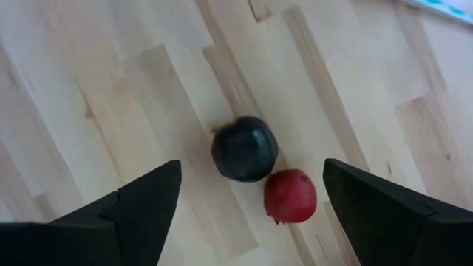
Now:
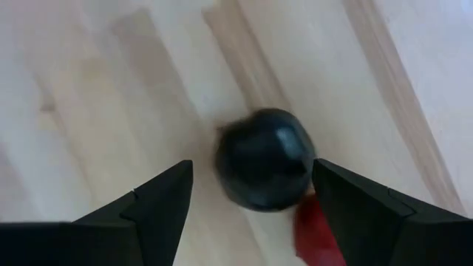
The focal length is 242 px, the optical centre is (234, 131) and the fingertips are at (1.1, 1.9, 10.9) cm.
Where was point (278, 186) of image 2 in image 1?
[253, 166]
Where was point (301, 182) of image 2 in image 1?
[268, 163]
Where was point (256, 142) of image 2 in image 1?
[239, 138]
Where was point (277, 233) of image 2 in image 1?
[252, 196]
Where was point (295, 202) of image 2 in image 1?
[264, 176]
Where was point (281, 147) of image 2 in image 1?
[255, 141]
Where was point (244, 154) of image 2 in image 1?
[231, 145]
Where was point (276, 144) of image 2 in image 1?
[252, 139]
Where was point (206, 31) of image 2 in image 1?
[205, 63]
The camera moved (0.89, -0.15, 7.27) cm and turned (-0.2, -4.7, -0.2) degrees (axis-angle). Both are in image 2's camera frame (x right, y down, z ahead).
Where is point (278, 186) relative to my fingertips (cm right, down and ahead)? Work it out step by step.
Match in image 1: (253, 166)
Lens distortion: small, but the parallax is too slight for a reliable depth
Depth ≈ 11.5 cm
Right of the camera = (x - centre x) * depth / focal length = (278 - 234) * 11.5 / 242 = 2.1 cm
Down from the camera = (y - centre y) * depth / focal length = (186 - 131) * 11.5 / 242 = 2.6 cm
From the fingertips = (right, down, depth) - fingertips = (2.1, 2.6, 11.5) - (1.1, 1.9, 10.9) = (1.0, 0.7, 0.6) cm
Between the fingers? yes
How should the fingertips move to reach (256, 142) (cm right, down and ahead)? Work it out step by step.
Match in image 1: (239, 138)
Lens distortion: small
With the camera's turn undone = (239, 138) rotated by (0.2, 4.7, 0.2) degrees = (259, 137)
Parallax in y = 137 - 142 = -5 px, too small to triangulate
Depth ≈ 11.7 cm
Right of the camera = (x - centre x) * depth / focal length = (256 - 234) * 11.7 / 242 = 1.1 cm
Down from the camera = (y - centre y) * depth / focal length = (142 - 131) * 11.7 / 242 = 0.5 cm
From the fingertips = (right, down, depth) - fingertips = (1.1, 0.5, 11.7) - (1.1, 1.9, 10.9) = (0.0, -1.4, 0.8) cm
Between the fingers? maybe
